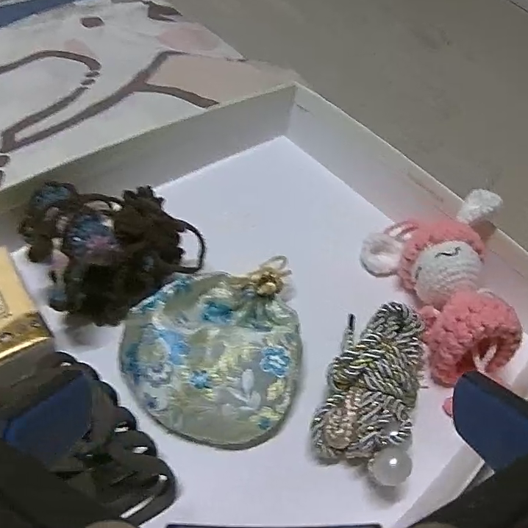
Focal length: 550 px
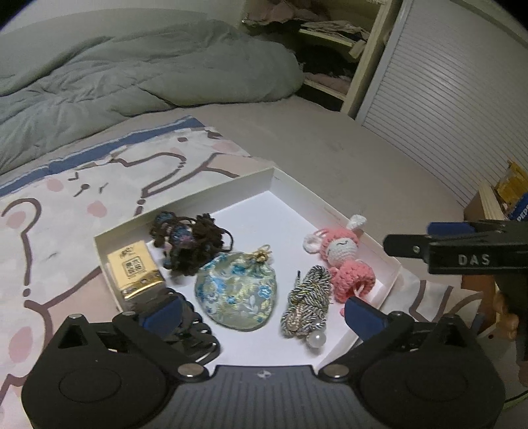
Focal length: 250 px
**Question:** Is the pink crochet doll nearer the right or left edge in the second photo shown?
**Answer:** right

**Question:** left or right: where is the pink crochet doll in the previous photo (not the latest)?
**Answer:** right

